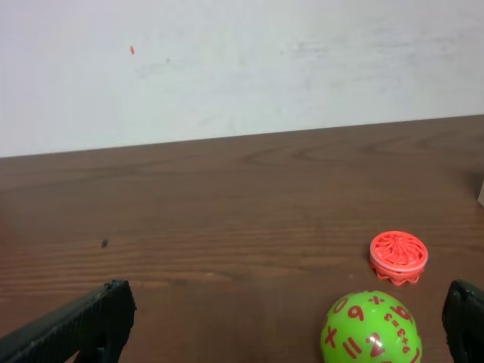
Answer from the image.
If the picture stays fixed, which way must the frame move to put the green ball in the centre, left or right?
right

Flicking between left and right images of a stereo camera here, which would appear to jump more: the orange toy or the green ball?
the green ball

Would it be a mistake to say the green ball is farther from the camera than the orange toy?
yes

